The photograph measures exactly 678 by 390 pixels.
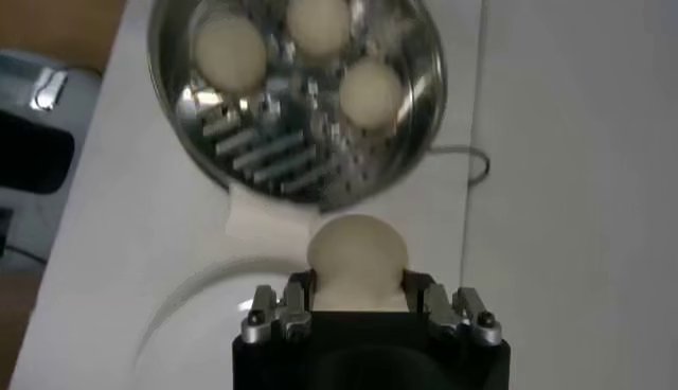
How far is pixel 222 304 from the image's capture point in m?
0.467

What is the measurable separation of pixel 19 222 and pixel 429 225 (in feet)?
3.195

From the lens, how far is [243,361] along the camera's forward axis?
13.2cm

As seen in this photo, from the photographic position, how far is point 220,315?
46.8 centimetres

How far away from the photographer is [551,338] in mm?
614

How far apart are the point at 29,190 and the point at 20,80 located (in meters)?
0.340

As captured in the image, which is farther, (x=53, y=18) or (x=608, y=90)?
(x=53, y=18)

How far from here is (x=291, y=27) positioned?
39.5 cm

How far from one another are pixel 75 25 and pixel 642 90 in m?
1.659

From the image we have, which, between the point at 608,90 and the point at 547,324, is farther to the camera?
the point at 608,90

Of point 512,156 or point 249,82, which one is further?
point 512,156

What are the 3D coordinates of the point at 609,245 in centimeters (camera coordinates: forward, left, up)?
(67.6, -52.5, -9.6)

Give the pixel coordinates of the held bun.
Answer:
(357, 254)

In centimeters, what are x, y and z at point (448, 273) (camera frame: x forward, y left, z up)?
(58.0, -17.7, -12.9)

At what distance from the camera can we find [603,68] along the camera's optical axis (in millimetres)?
736

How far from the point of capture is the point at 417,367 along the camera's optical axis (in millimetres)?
126

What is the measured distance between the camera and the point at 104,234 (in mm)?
456

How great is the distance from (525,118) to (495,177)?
0.142 metres
